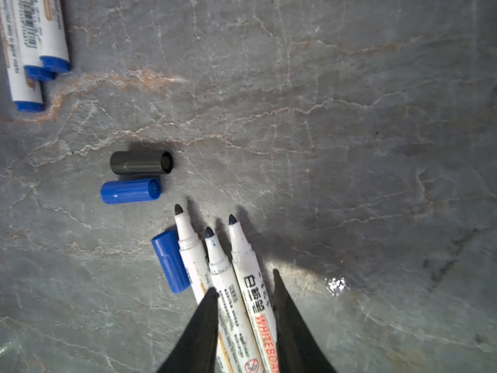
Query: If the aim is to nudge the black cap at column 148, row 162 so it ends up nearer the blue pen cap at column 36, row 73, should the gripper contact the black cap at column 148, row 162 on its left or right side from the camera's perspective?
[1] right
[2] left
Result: 1
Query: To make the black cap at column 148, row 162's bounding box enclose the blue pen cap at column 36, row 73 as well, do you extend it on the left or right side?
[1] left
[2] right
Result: 1
